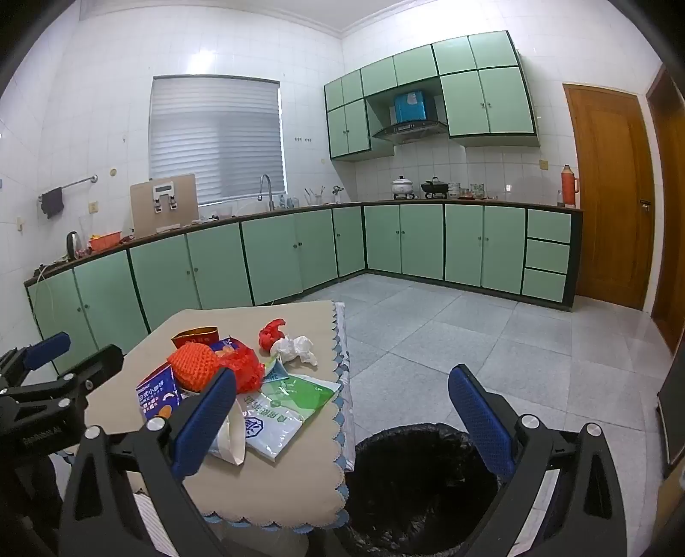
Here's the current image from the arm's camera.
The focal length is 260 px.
> Tell which is farther away: point (365, 471) or point (385, 363).
point (385, 363)
> What depth does the camera see point (433, 301) at, in meters? Leave out the unit.
1.97
> Report the point-to-point distance between point (222, 464) and point (385, 363). (Unit: meters) Leave out the unit.
1.10
> Depth to point (536, 142), please. (Unit: meters) Leave out the unit.
1.52
> Find the distance between point (222, 464) and the camera. (Unit: meters) Leave out the unit.
0.25
> Estimate the camera's range to point (264, 359). (Unit: meters) Leave out the unit.
0.49
